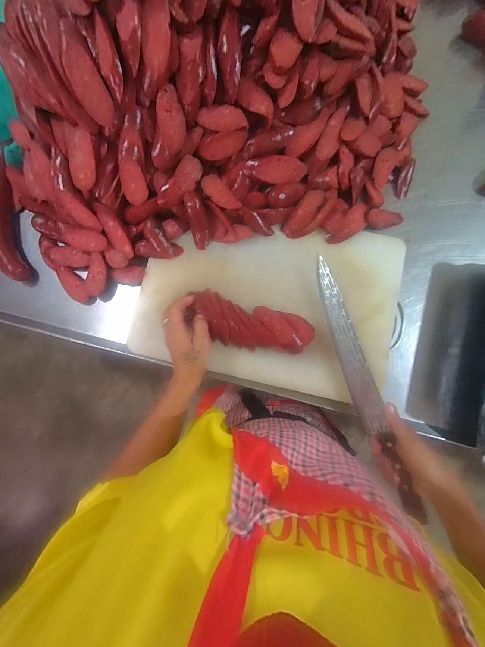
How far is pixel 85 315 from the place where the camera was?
0.456m

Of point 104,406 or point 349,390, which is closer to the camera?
point 349,390

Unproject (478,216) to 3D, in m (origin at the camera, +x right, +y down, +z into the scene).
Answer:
(0.434, -0.197, 0.447)

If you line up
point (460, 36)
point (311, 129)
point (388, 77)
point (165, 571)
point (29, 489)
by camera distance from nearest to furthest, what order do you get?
point (165, 571) → point (311, 129) → point (388, 77) → point (460, 36) → point (29, 489)

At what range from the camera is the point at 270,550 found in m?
0.173

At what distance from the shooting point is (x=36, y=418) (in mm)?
1228

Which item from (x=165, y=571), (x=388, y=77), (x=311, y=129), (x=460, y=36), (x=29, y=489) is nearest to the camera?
(x=165, y=571)

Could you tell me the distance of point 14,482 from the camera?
114.2 cm

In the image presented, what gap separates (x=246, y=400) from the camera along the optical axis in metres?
0.530

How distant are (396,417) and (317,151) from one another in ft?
1.401

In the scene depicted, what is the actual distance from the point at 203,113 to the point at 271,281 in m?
0.266

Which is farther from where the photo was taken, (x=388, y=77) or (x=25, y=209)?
(x=25, y=209)

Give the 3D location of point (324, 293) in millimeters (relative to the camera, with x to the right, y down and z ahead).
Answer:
(133, -48, 396)

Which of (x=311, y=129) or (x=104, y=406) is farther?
(x=104, y=406)

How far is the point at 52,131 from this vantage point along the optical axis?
1.223 ft

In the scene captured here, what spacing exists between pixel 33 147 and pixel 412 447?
0.734 metres

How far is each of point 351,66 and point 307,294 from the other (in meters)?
0.337

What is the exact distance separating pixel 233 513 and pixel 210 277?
0.339 metres

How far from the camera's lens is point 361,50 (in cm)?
35.1

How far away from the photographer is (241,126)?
1.160ft

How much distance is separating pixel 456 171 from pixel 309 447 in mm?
553

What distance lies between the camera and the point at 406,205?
1.485 feet

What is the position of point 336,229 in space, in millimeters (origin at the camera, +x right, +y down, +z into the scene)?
(159, -159, 409)
